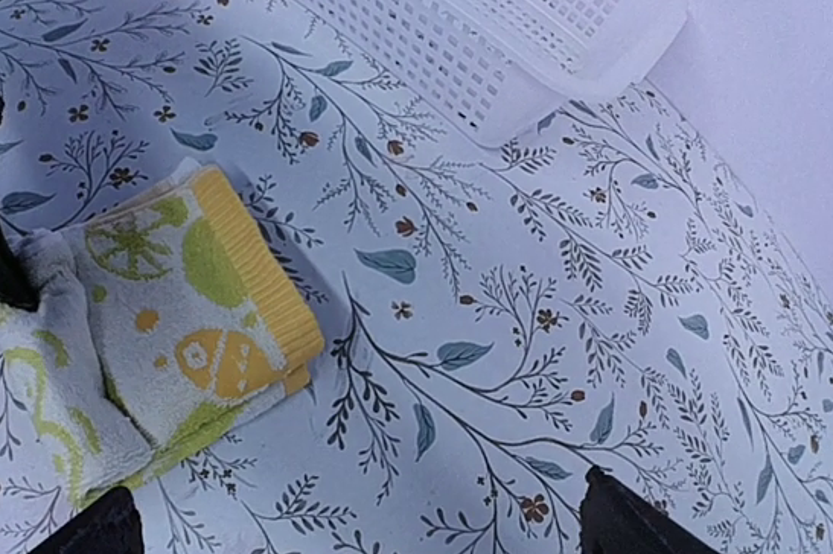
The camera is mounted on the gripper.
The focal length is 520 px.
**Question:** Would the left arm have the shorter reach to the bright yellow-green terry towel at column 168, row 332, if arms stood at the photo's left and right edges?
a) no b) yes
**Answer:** b)

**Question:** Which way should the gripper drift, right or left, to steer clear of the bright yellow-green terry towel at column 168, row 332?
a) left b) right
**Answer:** b)

